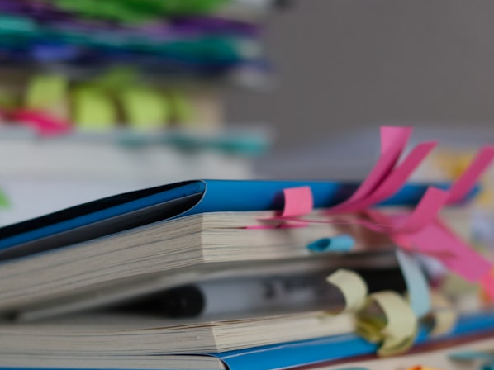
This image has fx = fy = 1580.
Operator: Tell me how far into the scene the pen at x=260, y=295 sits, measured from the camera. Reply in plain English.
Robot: The camera sees the pen at x=260, y=295 at a depth of 49.5 centimeters.
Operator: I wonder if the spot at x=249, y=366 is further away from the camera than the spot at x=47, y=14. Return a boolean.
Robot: false
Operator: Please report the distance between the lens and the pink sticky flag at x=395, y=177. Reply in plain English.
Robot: By my estimate, the pink sticky flag at x=395, y=177 is 48.4 centimeters from the camera.
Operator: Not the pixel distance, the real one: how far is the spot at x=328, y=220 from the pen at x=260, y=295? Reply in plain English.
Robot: From the spot at x=328, y=220 to the pen at x=260, y=295 it is 4.1 centimeters.
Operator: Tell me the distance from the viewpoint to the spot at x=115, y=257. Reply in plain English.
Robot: From where the picture was taken, the spot at x=115, y=257 is about 44.4 centimeters away.
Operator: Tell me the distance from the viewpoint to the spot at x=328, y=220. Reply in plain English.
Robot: The distance between the lens and the spot at x=328, y=220 is 46.9 centimeters.
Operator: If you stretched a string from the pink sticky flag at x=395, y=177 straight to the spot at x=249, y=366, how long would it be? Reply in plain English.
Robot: Measured point to point, the pink sticky flag at x=395, y=177 and the spot at x=249, y=366 are 8.8 centimeters apart.
